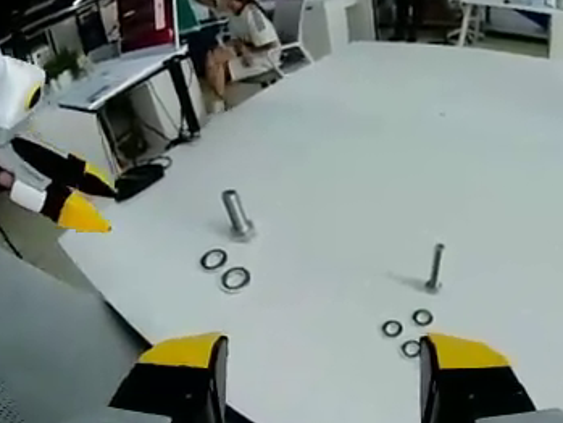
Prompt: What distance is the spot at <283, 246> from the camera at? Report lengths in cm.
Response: about 40.1cm

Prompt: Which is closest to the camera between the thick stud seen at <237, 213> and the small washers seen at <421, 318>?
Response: the small washers

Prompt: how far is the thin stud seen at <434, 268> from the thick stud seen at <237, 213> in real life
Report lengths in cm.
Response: about 22.7cm

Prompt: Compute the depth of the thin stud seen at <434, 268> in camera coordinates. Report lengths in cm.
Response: about 28.7cm

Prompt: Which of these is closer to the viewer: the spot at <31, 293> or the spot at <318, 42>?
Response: the spot at <31, 293>

